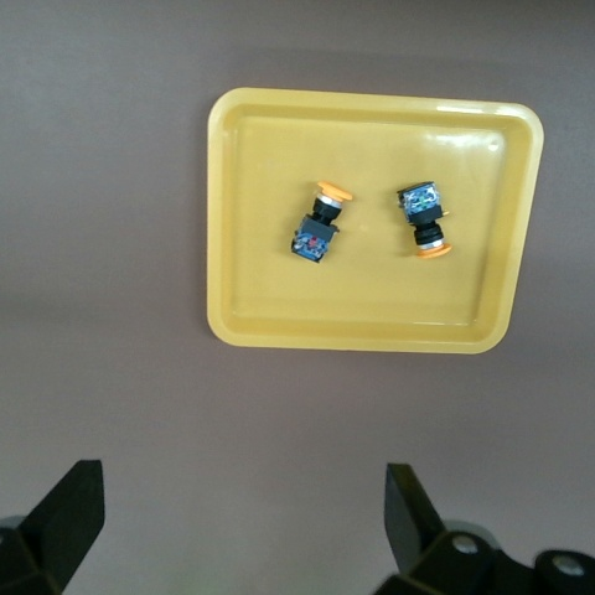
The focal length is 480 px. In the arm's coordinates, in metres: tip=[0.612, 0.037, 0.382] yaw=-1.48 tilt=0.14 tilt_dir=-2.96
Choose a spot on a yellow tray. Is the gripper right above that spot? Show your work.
Yellow tray: at (372, 298)
Going straight down, the gripper lands at: (262, 264)
Offset right in the image ≈ 0.125 m
Offset up in the image ≈ -0.041 m
Image right, in the arm's axes = (cos(yaw), sin(yaw)) = (cos(-1.48), sin(-1.48)) = (0.091, -0.996)
Image up, in the arm's axes = (-sin(yaw), cos(yaw)) = (0.996, 0.091)
Move = offset right × image right + offset up × image up = 0.125 × (0.091, -0.996) + (-0.041) × (0.996, 0.091) = (-0.029, -0.128) m
Goal = tip + move = (0.612, 0.037) + (-0.029, -0.128) = (0.583, -0.091) m
Distance to move = √((-0.029)² + (-0.128)²) = 0.131 m
Lined up (within 0.02 m)? 0.131 ≥ 0.02, so no
